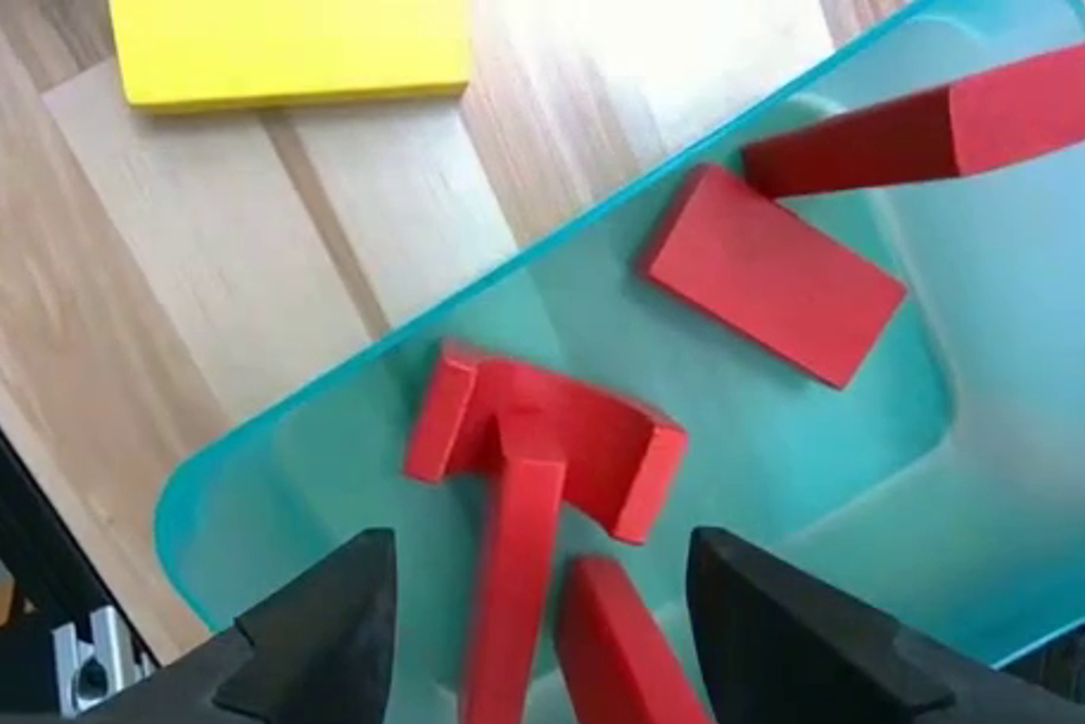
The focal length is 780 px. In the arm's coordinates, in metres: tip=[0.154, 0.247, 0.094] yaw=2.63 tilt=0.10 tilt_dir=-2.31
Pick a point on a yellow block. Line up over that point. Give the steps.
Yellow block: at (210, 51)
Spot straight below the gripper: (508, 438)
Offset right in the picture ≈ -0.064 m
Offset up in the picture ≈ 0.081 m
Picture right, in the arm's axes = (cos(yaw), sin(yaw)) = (cos(2.63), sin(2.63)) = (-0.872, 0.490)
Picture up, in the arm's axes = (-sin(yaw), cos(yaw)) = (-0.490, -0.872)
Move = offset right × picture right + offset up × picture up = -0.064 × (-0.872, 0.490) + 0.081 × (-0.490, -0.872) = (0.016, -0.102) m
New position = tip + move = (0.154, 0.247) + (0.016, -0.102) = (0.170, 0.145) m
Distance to move = √(0.016² + (-0.102)²) = 0.103 m
Lined up already (within 0.02 m)? 0.103 ≥ 0.02, so no
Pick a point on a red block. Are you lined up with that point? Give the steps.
Red block: at (955, 131)
Spot straight below the gripper: (508, 438)
Offset right in the picture ≈ 0.066 m
Offset up in the picture ≈ 0.061 m
Picture right, in the arm's axes = (cos(yaw), sin(yaw)) = (cos(2.63), sin(2.63)) = (-0.872, 0.490)
Picture up, in the arm's axes = (-sin(yaw), cos(yaw)) = (-0.490, -0.872)
Move = offset right × picture right + offset up × picture up = 0.066 × (-0.872, 0.490) + 0.061 × (-0.490, -0.872) = (-0.087, -0.021) m
New position = tip + move = (0.154, 0.247) + (-0.087, -0.021) = (0.067, 0.226) m
Distance to move = √((-0.087)² + (-0.021)²) = 0.089 m
Lined up (within 0.02 m)? 0.089 ≥ 0.02, so no
